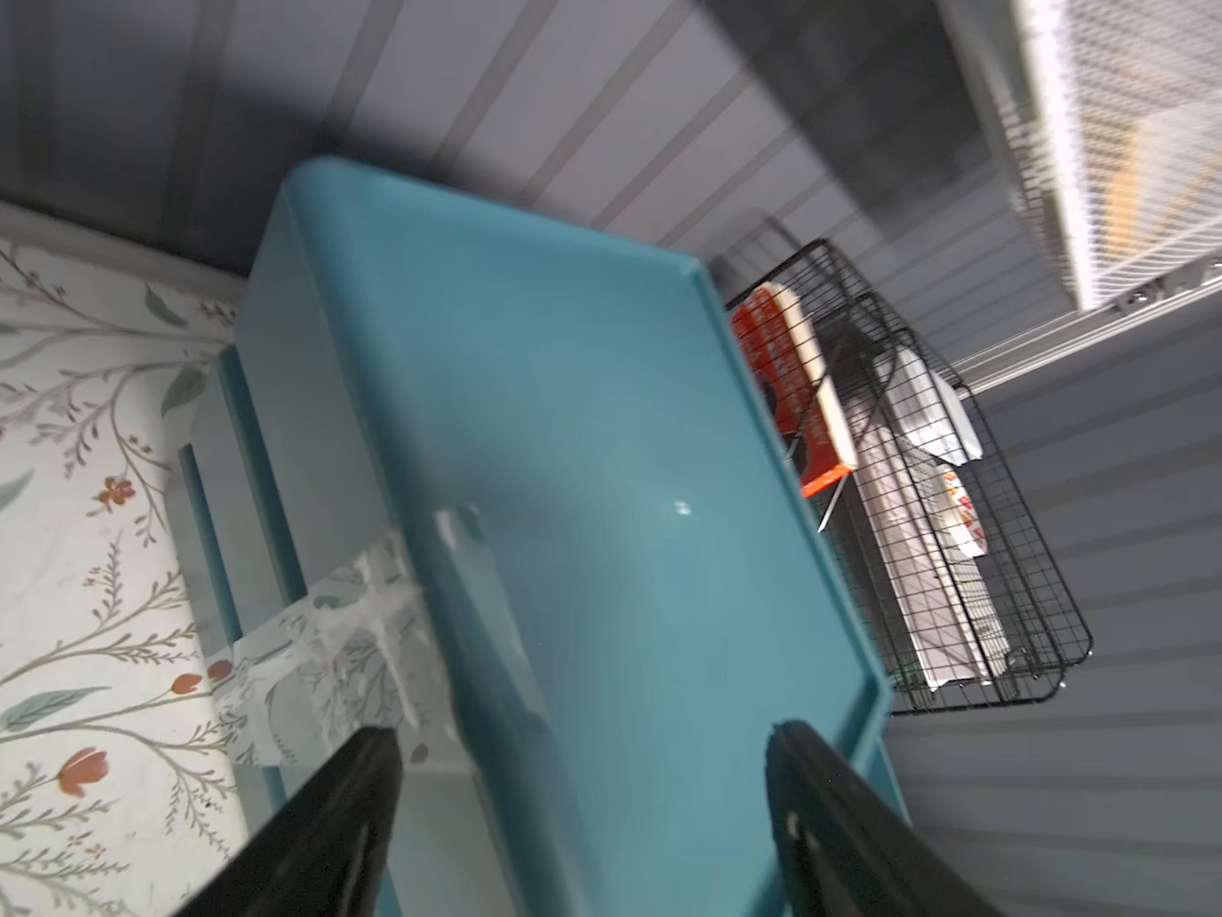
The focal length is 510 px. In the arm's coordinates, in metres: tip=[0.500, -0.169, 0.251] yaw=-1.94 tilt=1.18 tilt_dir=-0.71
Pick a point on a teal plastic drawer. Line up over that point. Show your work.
Teal plastic drawer: at (558, 476)
Going straight down, the gripper lands at: (547, 750)
Offset right in the picture ≈ 0.001 m
Offset up in the picture ≈ 0.059 m
Picture right, in the arm's axes = (cos(yaw), sin(yaw)) = (cos(-1.94), sin(-1.94)) = (-0.361, -0.933)
Picture up, in the arm's axes = (-sin(yaw), cos(yaw)) = (0.933, -0.361)
Move = offset right · picture right + offset up · picture up = 0.001 · (-0.361, -0.933) + 0.059 · (0.933, -0.361) = (0.055, -0.022) m
Target = tip + move = (0.500, -0.169) + (0.055, -0.022) = (0.555, -0.191) m
Length of the move = √(0.055² + (-0.022)²) = 0.059 m
Lined up before moving (within 0.02 m)? 0.059 ≥ 0.02, so no
